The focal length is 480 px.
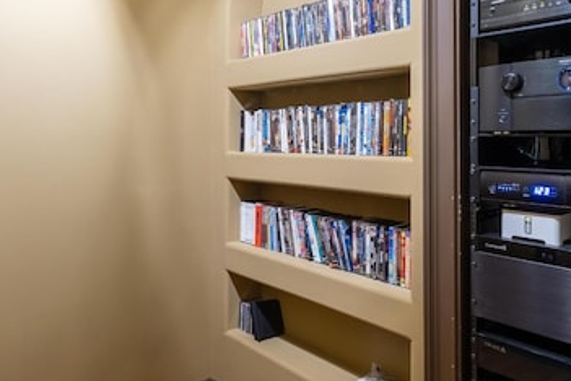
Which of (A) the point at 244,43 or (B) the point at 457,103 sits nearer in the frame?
(B) the point at 457,103

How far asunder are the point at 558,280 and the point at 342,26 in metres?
1.09

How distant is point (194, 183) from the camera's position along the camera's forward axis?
7.52ft

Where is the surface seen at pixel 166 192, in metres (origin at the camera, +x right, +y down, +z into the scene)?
(-0.56, 0.01, 2.19)

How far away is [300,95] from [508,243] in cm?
114

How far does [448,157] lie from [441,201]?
0.13 meters

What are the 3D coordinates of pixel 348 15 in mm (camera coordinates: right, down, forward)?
(236, -660, 1751)

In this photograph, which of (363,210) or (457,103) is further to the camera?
(363,210)

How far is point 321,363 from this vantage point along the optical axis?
6.91 feet

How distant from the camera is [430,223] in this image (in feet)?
4.89

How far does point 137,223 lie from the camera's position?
2.10 m

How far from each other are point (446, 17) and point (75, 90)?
1.40 meters

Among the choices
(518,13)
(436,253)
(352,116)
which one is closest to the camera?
(518,13)

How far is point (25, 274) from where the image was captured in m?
1.79

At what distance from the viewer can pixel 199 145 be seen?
2293 millimetres

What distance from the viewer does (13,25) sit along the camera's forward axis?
5.42 feet

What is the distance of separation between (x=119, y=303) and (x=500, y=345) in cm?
147

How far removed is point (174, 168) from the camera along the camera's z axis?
2208mm

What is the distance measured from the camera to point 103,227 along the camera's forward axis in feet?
6.51

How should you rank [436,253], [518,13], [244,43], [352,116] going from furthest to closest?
[244,43] → [352,116] → [436,253] → [518,13]

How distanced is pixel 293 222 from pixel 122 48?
1046mm

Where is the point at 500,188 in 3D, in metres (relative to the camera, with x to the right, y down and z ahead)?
(0.58, -0.01, 1.35)

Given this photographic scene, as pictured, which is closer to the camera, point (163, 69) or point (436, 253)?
point (436, 253)
